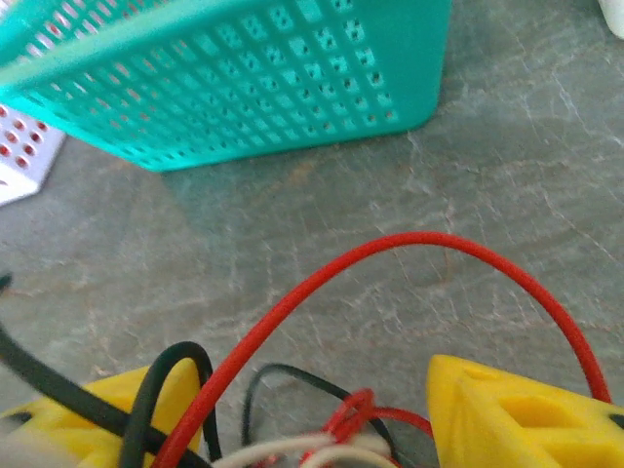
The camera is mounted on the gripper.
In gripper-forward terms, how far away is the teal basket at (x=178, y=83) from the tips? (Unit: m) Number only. 0.102
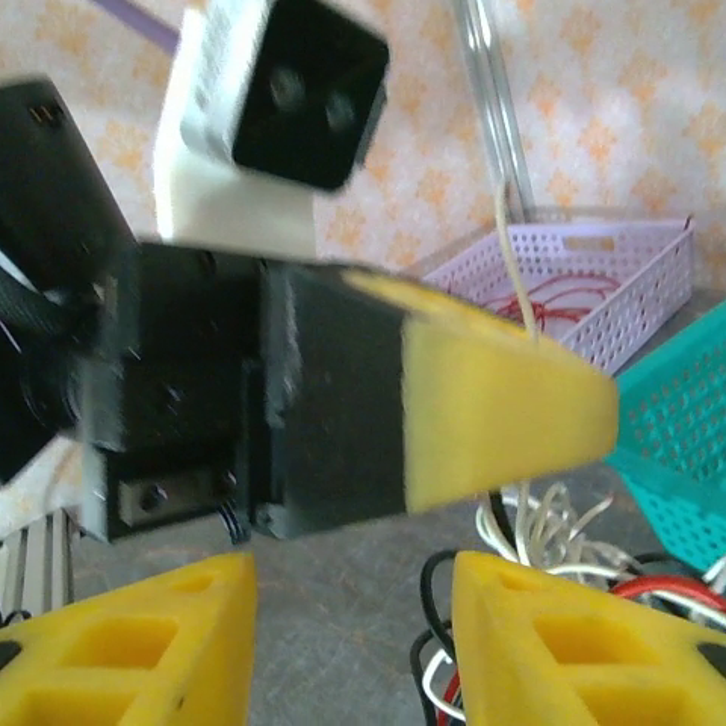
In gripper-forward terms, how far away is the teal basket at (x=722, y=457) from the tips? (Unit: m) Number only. 0.262
